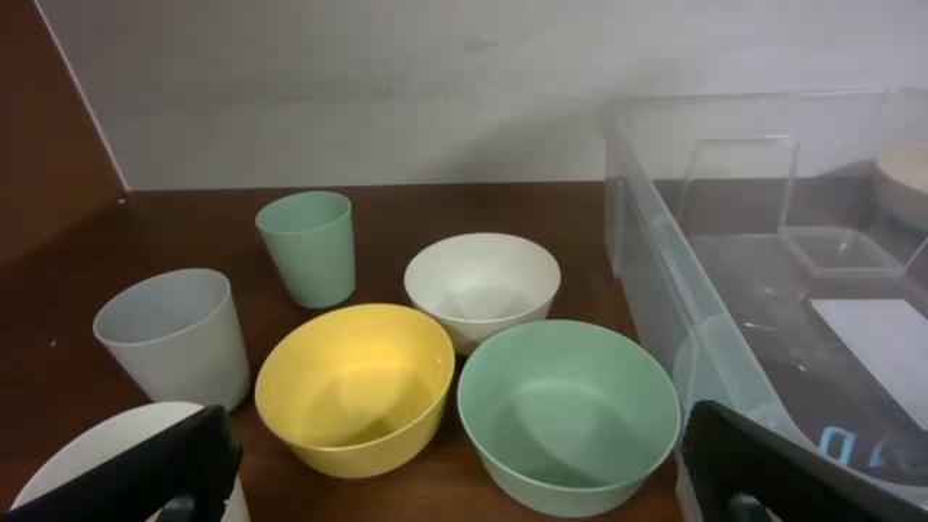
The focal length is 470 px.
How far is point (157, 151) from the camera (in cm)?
64.1
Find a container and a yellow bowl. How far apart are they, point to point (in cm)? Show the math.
Container: at (569, 406), depth ≈ 30.6 cm
Yellow bowl: at (355, 371), depth ≈ 31.4 cm
Difference across the image ≈ 14.2 cm
Depth difference = 31.4 - 30.6 = 0.8 cm
Straight-line distance = √(difference across the image² + depth difference²) = √(14.2² + 0.8²) = 14.2 cm
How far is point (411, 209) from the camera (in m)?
0.577
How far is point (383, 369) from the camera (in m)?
0.317
